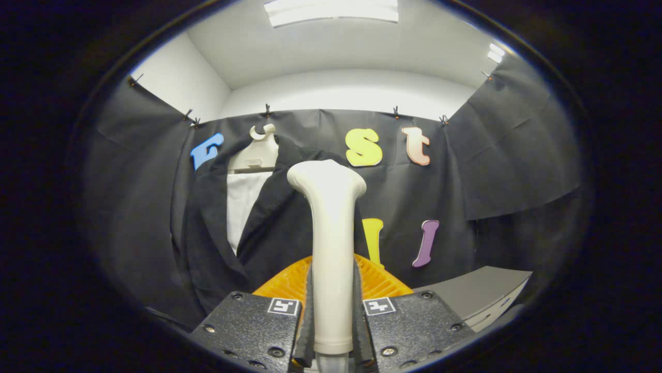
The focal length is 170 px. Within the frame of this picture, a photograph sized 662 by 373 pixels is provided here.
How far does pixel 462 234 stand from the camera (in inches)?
28.66

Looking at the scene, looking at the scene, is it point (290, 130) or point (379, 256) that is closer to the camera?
point (379, 256)

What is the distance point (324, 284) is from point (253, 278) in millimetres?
227

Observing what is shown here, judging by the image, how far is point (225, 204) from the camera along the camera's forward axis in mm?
285

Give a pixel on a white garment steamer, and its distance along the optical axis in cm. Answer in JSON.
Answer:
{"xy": [331, 239], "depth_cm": 11.6}

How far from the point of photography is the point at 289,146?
1.159ft

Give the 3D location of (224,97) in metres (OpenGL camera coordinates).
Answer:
(-1.317, 1.249, -1.326)

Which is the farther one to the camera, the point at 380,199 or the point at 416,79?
the point at 416,79

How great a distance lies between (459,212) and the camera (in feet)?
2.517

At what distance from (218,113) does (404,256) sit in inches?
85.88

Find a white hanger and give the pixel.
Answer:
(257, 153)

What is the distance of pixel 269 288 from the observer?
77mm

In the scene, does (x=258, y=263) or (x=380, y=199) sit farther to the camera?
(x=380, y=199)

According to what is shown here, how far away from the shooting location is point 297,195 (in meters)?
0.302

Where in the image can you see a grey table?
(481,289)

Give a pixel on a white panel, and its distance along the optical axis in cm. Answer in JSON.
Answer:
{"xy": [243, 202], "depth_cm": 29.2}

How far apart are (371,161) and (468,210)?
674 millimetres

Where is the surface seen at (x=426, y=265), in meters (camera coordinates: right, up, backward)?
(0.511, -0.494, -0.741)

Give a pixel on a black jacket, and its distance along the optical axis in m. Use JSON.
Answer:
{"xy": [269, 228], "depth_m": 0.273}

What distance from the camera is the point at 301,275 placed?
0.098 meters

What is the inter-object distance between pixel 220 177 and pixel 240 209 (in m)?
0.099

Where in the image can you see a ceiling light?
(331, 10)

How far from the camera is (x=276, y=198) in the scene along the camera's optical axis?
0.289m
